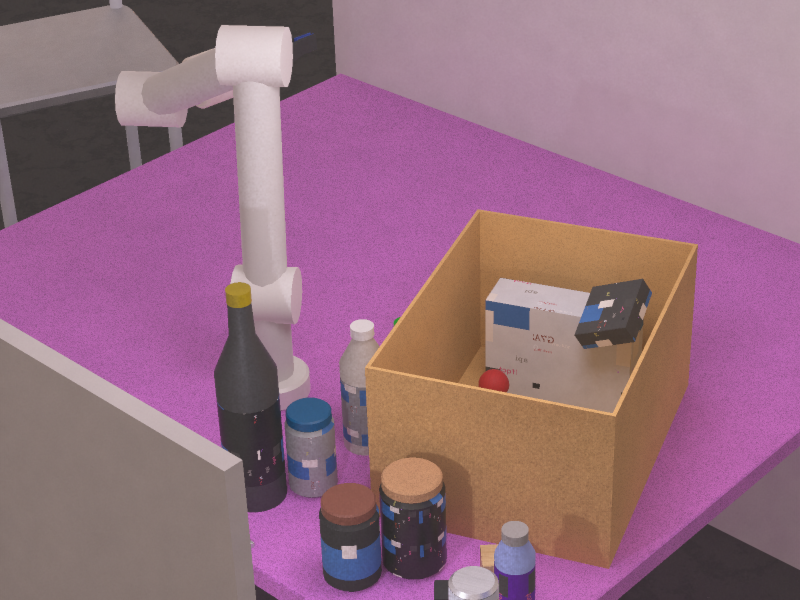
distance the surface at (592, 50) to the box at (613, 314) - 75 cm.
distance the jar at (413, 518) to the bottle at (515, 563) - 13 cm.
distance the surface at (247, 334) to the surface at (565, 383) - 47 cm.
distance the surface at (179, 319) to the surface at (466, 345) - 44 cm.
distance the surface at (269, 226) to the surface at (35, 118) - 249 cm.
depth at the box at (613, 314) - 217 cm.
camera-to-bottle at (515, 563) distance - 192 cm.
